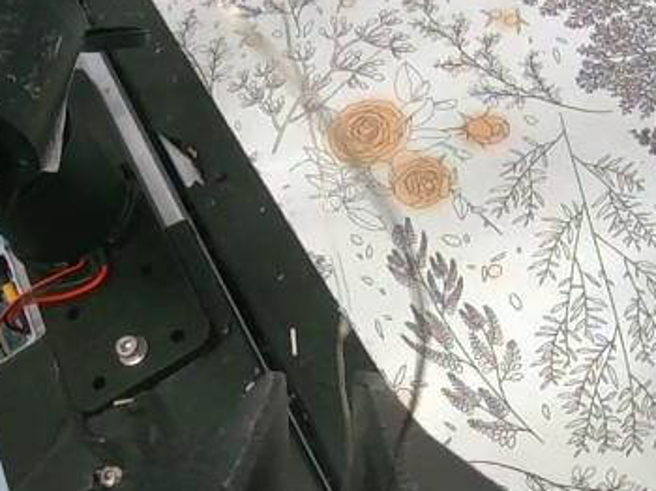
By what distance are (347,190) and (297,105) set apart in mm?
61

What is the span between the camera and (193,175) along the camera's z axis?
378 millimetres

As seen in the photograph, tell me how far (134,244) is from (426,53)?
173mm

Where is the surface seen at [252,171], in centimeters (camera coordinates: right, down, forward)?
(-3.8, -3.6, 36.9)

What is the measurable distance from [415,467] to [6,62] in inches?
8.54

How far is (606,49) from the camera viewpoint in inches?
13.81

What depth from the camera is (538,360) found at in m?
0.285

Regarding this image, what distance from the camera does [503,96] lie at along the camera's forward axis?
0.352 meters

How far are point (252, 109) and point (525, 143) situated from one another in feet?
0.458

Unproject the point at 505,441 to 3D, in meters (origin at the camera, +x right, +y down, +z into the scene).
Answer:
(0.067, 0.074, 0.272)

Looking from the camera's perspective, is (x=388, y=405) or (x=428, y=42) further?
(x=428, y=42)

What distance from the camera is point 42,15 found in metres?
0.263

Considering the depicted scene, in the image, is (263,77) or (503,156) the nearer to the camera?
(503,156)

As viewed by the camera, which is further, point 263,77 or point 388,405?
point 263,77

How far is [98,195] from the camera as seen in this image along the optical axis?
327 mm

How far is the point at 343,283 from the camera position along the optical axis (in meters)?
0.322

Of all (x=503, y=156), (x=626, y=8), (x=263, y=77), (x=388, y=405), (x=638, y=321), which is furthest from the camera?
(x=263, y=77)

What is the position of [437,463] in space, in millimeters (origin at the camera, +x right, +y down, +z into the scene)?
(14, 28, 94)

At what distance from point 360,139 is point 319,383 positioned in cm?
12.3

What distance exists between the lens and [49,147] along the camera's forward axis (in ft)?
0.873

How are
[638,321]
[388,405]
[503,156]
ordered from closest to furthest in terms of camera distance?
[388,405], [638,321], [503,156]

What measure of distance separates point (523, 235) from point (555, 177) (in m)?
0.032

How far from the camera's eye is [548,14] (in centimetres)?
37.0
